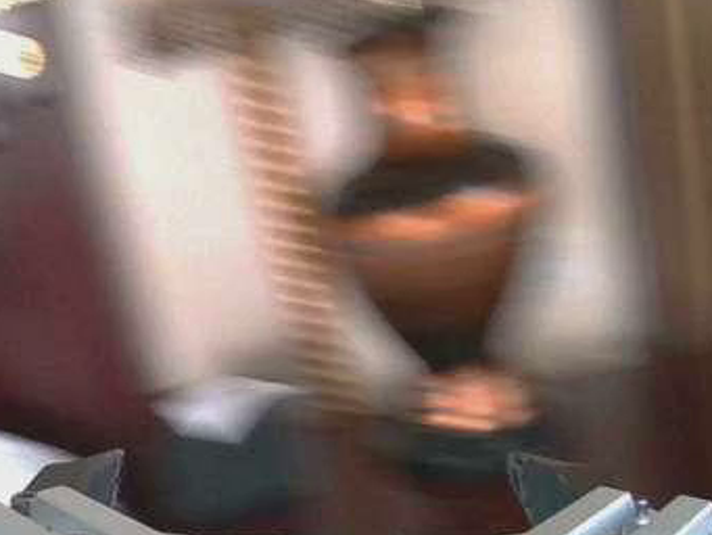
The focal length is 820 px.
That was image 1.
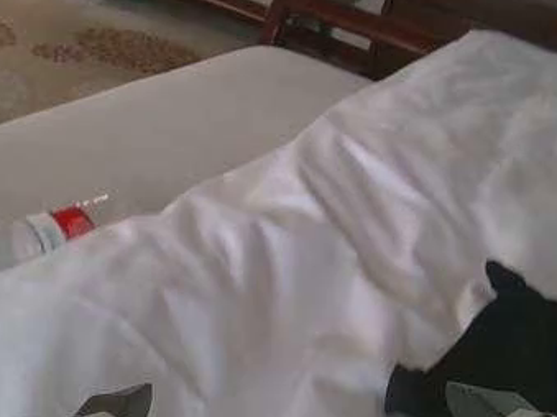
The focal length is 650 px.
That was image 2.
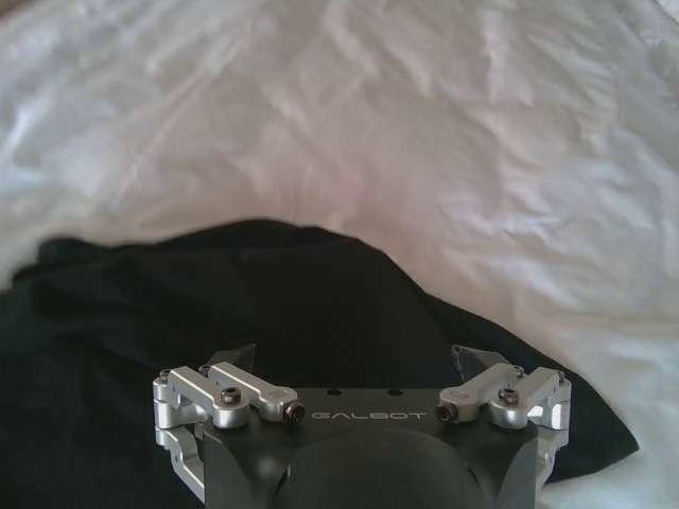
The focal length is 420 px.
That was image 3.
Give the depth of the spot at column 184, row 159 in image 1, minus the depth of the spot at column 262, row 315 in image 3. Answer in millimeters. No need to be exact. 634
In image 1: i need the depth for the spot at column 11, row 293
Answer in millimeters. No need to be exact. 877
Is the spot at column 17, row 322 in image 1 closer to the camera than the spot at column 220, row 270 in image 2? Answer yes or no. No
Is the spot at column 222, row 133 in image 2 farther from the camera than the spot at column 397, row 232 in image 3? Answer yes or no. Yes
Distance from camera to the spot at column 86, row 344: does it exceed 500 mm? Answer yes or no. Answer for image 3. No
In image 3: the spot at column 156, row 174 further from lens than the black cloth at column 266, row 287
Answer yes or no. Yes
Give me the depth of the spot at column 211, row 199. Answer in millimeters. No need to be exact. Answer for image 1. 941
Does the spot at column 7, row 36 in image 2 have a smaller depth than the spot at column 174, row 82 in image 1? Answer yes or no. No
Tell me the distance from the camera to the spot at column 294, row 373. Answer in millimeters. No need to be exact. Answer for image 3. 277
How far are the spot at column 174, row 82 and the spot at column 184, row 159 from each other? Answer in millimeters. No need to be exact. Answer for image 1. 87
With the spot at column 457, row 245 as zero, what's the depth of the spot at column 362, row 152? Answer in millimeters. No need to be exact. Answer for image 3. 68
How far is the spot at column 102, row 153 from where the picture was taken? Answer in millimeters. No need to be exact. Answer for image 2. 911
